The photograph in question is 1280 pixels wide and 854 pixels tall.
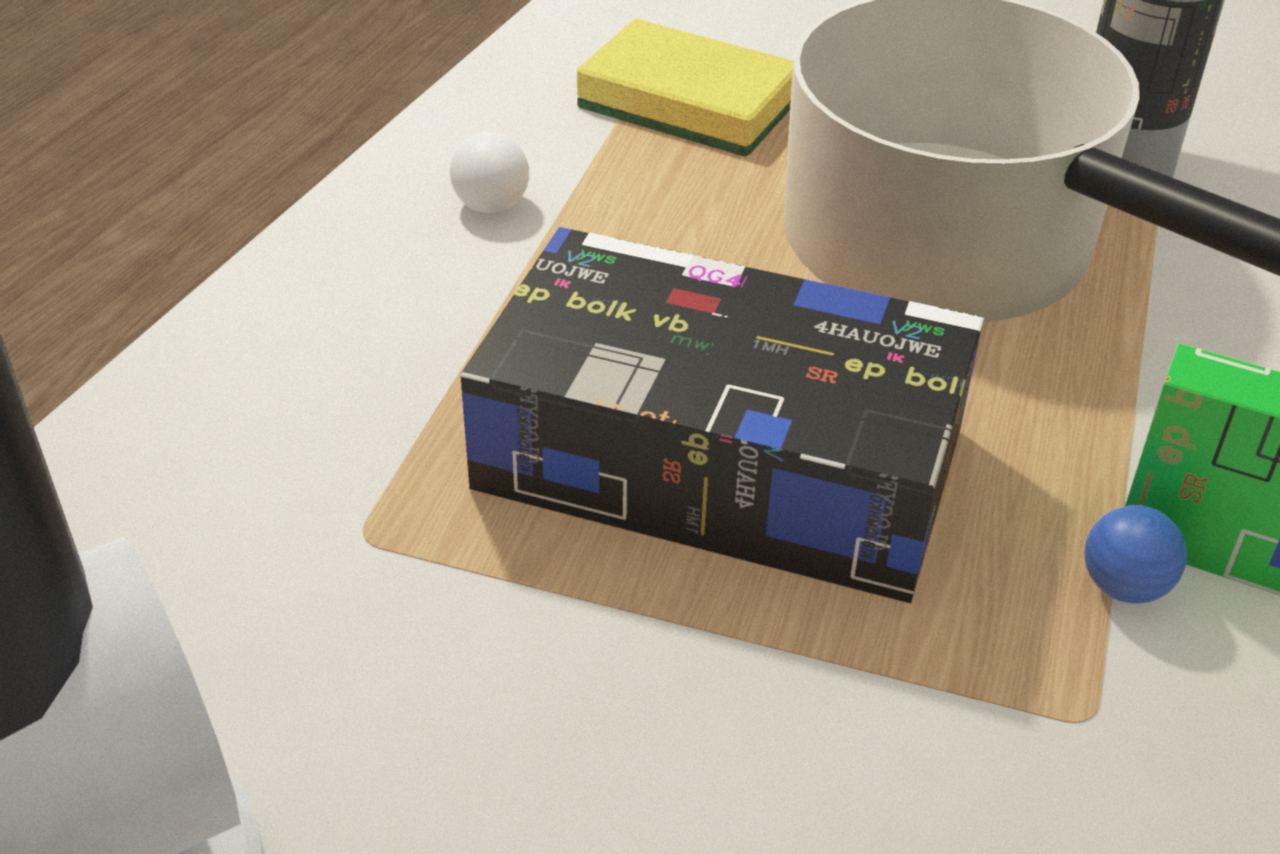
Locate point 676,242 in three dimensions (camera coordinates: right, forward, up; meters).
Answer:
(0.019, 0.823, 0.098)

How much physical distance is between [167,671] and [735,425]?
0.259m

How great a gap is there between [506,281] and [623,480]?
0.622ft

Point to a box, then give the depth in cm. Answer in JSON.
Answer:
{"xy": [722, 408], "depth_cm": 62.3}

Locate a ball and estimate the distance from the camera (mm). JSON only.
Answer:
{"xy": [1135, 554], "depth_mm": 614}

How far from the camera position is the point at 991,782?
574mm

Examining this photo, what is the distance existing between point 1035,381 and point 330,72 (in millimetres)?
2129

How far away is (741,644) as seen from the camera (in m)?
0.621

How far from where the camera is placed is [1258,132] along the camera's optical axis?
0.917 m

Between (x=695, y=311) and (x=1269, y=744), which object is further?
(x=695, y=311)

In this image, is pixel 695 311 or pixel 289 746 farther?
pixel 695 311

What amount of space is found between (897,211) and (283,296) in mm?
308

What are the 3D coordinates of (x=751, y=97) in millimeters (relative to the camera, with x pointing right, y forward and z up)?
(63, 884, 187)

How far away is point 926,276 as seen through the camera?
2.491 ft

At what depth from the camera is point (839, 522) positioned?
24.42 inches

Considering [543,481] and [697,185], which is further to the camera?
[697,185]

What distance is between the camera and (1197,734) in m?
0.592

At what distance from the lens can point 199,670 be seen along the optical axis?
1.991 feet

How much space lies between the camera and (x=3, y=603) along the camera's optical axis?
1.313 ft
